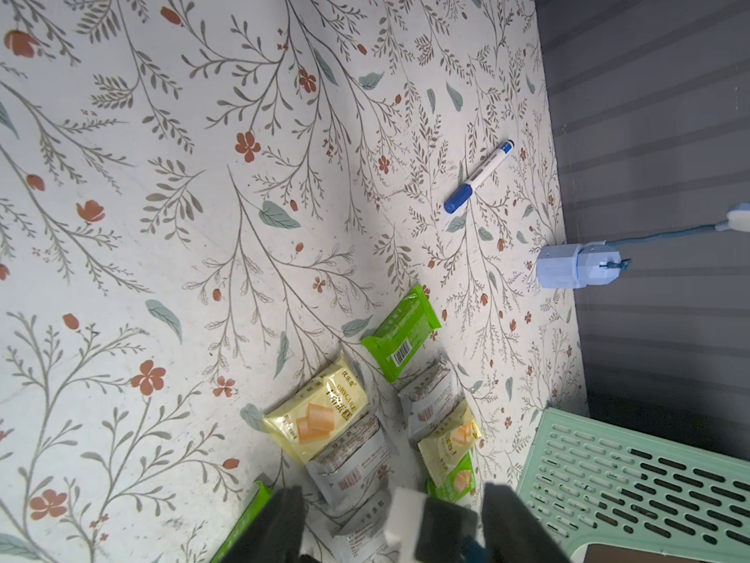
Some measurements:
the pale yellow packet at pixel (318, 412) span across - 4.7 cm
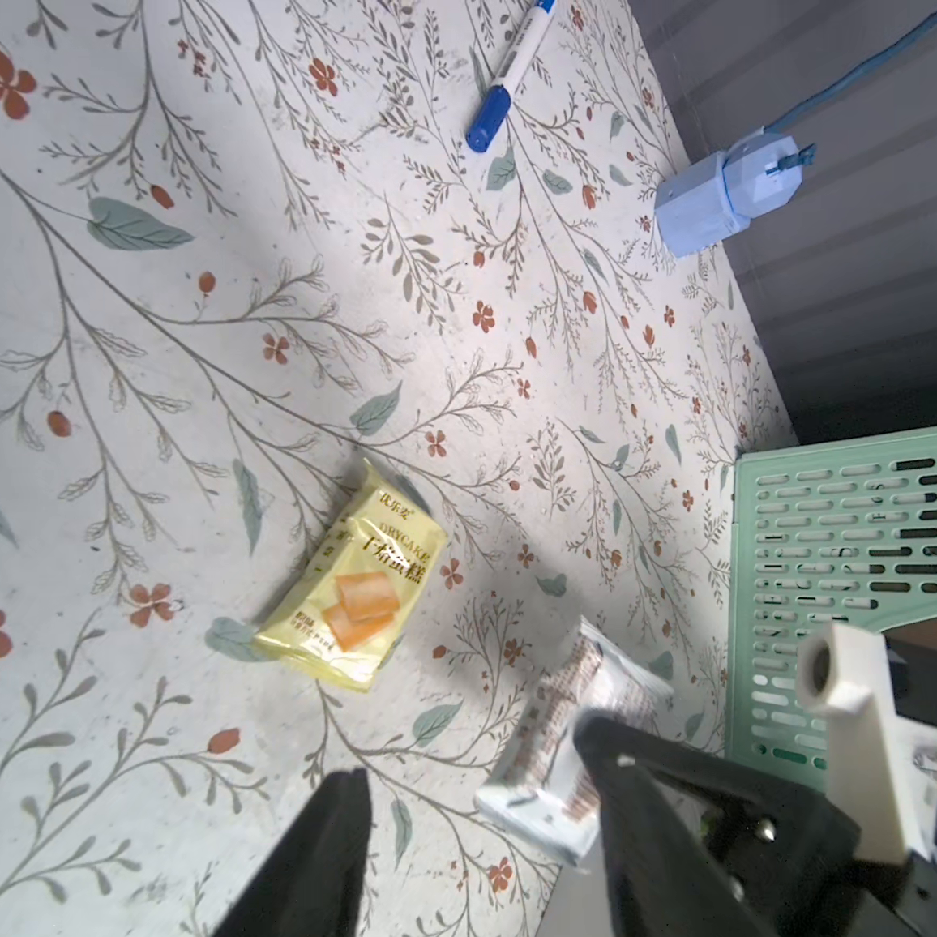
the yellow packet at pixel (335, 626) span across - 4.5 cm
